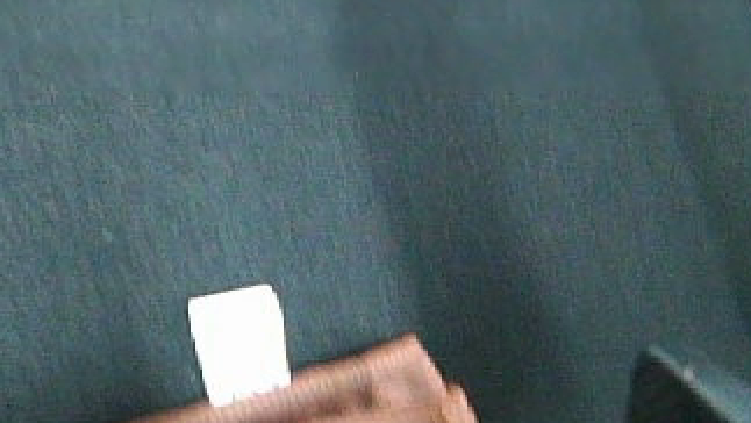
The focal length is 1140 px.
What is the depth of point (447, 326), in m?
0.364
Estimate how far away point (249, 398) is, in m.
0.316
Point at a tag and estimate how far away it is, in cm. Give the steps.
Location: (238, 333)
Edges: (230, 292), (250, 393)
Size in pixels = √((250 - 230)² + (393 - 292)²) = 103 px
True size ≈ 2.8 cm
Distance from the camera = focal length · true size / size in pixels = 1140 · 2.8 / 103 = 31.0 cm
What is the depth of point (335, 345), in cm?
33.8
